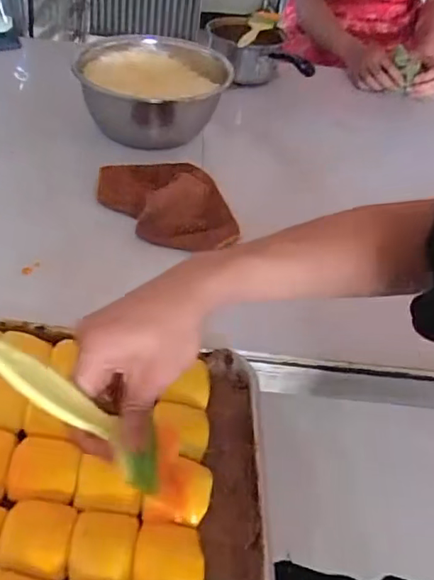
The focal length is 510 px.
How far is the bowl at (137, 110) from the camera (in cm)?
85.9
